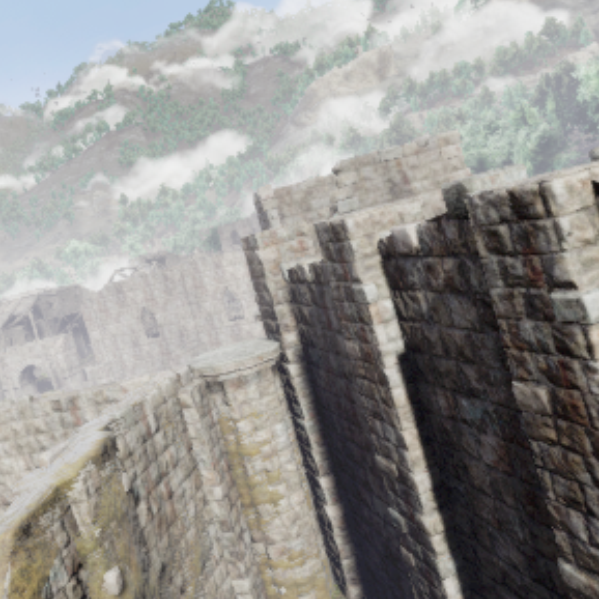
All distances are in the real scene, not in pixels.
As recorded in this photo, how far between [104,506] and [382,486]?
17.7ft

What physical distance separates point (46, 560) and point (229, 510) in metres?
6.35

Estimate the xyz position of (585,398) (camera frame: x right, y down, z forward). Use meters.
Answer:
(2.58, 0.91, 6.56)

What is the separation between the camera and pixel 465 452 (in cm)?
968

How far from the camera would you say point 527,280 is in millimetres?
6791

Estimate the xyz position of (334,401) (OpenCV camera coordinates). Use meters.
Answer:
(0.63, 2.11, 14.07)

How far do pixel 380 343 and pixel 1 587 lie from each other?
6.14 meters

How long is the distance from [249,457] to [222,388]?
1.65m

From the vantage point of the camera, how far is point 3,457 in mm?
15704

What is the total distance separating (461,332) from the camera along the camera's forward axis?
888 cm

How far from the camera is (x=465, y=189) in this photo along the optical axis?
7.83m

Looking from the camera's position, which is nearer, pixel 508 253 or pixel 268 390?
pixel 508 253

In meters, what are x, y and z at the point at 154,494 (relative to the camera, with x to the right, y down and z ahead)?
(-2.75, 3.60, 12.12)

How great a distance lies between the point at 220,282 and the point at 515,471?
1877 inches

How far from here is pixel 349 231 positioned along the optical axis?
10.1 meters

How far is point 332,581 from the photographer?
16204 millimetres

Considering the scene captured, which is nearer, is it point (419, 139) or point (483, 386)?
point (483, 386)

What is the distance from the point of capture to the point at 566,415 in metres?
6.86

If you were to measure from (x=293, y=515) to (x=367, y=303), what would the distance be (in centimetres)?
716

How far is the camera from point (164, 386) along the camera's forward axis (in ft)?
44.6

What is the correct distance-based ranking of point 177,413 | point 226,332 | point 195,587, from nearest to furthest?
point 195,587, point 177,413, point 226,332

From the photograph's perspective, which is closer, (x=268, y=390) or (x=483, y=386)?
(x=483, y=386)

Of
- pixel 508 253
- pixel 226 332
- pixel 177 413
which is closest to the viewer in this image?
pixel 508 253
